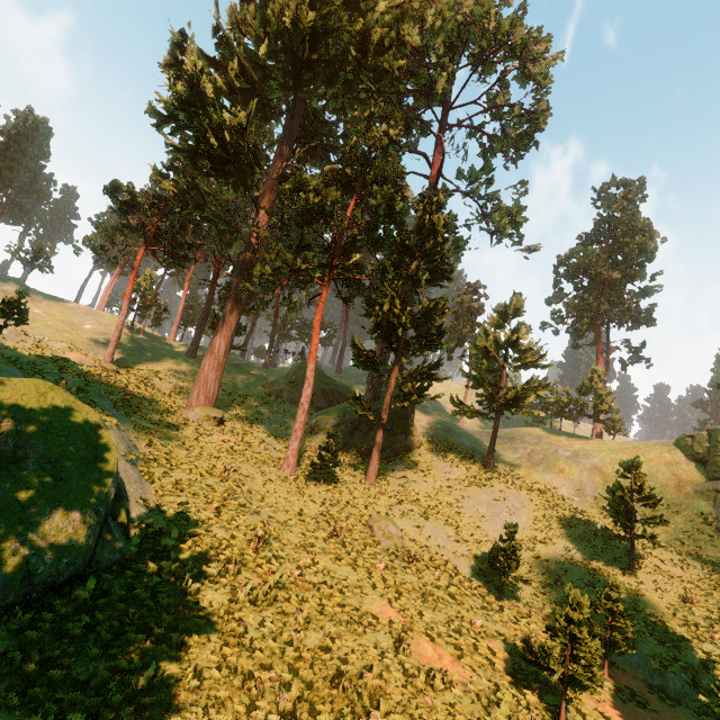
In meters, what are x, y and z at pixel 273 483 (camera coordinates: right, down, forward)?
(-4.83, 6.91, 20.19)

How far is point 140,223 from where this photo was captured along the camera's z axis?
34594mm

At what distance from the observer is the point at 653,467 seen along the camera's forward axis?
32.3 meters

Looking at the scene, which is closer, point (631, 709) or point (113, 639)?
point (113, 639)

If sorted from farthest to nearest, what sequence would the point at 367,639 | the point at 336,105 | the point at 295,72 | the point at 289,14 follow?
the point at 336,105 → the point at 295,72 → the point at 289,14 → the point at 367,639

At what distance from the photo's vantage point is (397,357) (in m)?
27.8

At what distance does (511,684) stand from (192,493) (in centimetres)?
1326

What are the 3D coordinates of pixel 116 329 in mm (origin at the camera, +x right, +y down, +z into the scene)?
(-20857, -2649, 30828)

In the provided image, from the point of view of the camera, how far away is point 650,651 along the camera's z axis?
1480 cm

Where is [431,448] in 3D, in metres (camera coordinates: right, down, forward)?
(7.01, 8.67, 35.34)

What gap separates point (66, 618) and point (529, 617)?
17794mm

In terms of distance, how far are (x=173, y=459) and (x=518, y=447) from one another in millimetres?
36590

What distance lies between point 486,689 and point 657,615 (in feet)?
41.9

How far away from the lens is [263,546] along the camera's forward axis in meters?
13.3

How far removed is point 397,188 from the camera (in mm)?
28953

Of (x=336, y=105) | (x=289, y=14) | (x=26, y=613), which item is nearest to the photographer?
(x=26, y=613)

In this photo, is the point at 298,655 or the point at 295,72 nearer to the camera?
the point at 298,655

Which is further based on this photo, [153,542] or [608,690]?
[608,690]

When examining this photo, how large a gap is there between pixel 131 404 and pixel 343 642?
1915cm

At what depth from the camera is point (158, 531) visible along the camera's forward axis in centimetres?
1241

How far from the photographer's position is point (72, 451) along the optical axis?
10.4 meters

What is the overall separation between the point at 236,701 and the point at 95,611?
4059 mm

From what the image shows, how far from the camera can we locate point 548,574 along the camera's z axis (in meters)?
19.9
